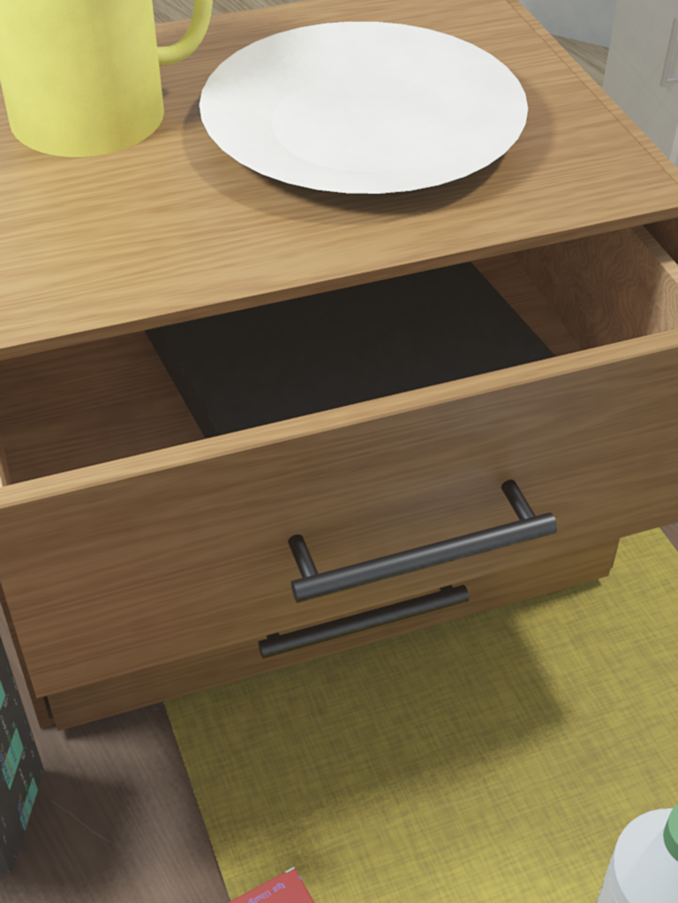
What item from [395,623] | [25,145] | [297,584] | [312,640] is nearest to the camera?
[297,584]

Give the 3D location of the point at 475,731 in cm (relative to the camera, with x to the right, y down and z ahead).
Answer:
(8.7, 17.9, 79.2)

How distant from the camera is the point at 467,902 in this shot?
0.714 m

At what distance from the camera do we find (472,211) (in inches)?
25.76

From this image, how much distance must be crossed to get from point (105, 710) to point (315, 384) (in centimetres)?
24.7

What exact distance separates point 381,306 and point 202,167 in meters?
0.160

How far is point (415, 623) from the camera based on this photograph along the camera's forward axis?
0.830 metres

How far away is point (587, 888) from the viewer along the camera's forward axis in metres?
0.720

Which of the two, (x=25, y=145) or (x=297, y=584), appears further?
(x=25, y=145)

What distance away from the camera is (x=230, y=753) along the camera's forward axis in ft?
2.562

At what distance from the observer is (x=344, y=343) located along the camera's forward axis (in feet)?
2.502

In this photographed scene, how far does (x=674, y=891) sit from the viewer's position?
59.7 centimetres

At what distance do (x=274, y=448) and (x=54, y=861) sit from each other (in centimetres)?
33.4

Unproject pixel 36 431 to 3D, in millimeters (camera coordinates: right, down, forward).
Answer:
(-182, -12, 750)

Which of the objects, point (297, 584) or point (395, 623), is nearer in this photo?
point (297, 584)

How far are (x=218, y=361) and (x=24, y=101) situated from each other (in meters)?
0.184

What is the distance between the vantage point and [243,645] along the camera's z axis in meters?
0.783

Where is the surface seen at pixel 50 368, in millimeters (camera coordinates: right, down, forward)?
(-183, -53, 789)

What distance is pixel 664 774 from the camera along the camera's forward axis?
2.532 feet

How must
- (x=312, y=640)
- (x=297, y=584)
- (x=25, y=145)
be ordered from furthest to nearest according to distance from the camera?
1. (x=312, y=640)
2. (x=25, y=145)
3. (x=297, y=584)

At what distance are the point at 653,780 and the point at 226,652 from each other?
27.7cm

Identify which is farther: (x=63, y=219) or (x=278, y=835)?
(x=278, y=835)

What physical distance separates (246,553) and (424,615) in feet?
0.852
